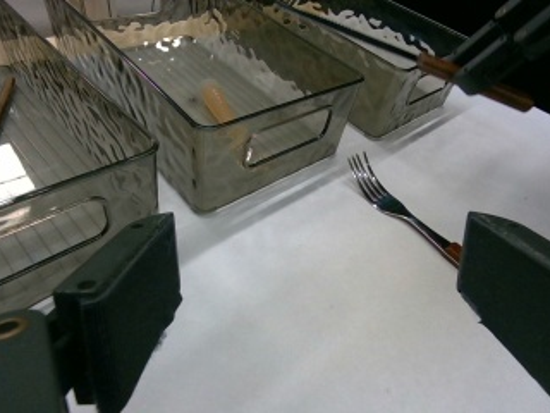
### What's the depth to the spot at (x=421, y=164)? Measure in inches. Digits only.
13.9

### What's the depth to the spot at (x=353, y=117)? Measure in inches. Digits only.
14.8

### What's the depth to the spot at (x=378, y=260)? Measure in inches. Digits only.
10.4

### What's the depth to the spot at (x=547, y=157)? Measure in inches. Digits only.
15.9

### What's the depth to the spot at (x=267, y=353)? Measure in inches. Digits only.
8.2

